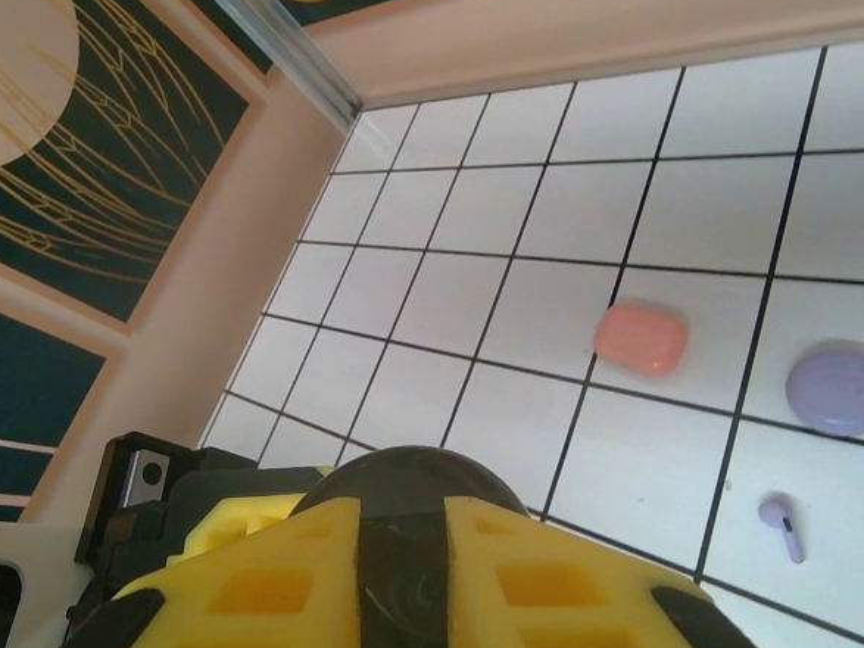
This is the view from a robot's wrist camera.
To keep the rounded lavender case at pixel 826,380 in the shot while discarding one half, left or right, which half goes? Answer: left
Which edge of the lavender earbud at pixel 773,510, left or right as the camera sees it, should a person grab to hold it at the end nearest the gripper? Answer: left
